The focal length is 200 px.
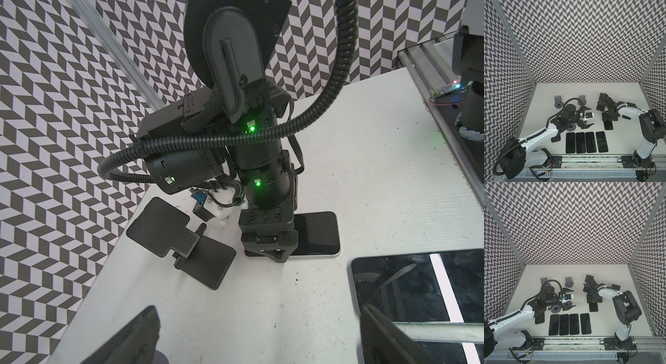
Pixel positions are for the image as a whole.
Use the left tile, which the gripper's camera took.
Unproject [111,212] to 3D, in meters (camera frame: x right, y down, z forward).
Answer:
(-0.344, 0.078, 0.550)

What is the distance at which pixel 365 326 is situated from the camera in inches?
3.04

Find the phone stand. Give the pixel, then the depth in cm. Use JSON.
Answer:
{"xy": [182, 243], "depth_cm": 30.2}

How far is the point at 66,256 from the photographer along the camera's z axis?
0.457 m

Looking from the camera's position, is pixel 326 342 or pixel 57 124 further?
pixel 57 124

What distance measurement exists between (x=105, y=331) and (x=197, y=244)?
221mm

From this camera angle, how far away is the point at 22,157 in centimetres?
42.5

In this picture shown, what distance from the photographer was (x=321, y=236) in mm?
293

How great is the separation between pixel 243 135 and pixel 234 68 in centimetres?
5.1

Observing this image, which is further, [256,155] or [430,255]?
[430,255]

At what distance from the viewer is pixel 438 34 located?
45.3cm

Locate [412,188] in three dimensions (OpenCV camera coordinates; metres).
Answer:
(0.244, 0.007, 0.280)

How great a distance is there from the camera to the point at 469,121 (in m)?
0.269

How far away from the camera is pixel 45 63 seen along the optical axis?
47.9cm

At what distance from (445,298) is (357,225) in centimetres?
11.4

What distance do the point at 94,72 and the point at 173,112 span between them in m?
0.545

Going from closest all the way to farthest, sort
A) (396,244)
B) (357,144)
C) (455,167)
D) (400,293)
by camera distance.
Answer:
(400,293) < (396,244) < (455,167) < (357,144)

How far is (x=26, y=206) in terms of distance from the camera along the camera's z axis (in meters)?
0.418
